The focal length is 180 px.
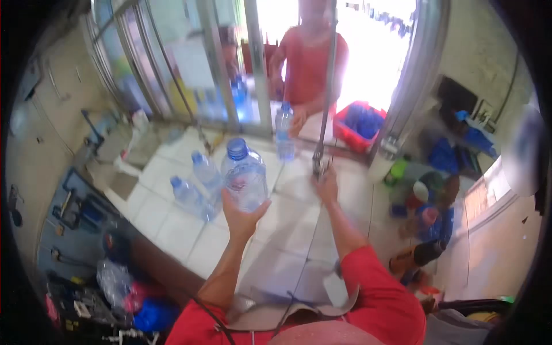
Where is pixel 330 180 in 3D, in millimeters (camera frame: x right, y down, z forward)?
(199, 40, 636)

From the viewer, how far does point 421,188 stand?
524 millimetres

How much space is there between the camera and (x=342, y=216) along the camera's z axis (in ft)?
1.797

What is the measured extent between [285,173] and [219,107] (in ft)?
1.612

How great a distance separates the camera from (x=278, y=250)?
0.540 metres

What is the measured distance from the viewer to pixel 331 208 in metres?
0.577

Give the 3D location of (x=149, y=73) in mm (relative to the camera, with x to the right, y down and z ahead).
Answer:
(-751, -572, 721)

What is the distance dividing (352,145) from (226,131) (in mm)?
640

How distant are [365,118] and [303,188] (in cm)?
46.4

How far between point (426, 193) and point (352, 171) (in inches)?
13.64

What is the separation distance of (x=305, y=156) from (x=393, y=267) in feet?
1.926

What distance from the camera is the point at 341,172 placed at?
0.703m

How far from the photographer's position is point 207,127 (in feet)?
3.101

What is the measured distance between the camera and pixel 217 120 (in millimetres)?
888

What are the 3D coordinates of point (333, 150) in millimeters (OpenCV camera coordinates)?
(266, -93, 799)

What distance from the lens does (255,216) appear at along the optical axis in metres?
0.362

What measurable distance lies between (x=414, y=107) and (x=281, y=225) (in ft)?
1.989

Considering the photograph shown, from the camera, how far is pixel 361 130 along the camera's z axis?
73.0 centimetres
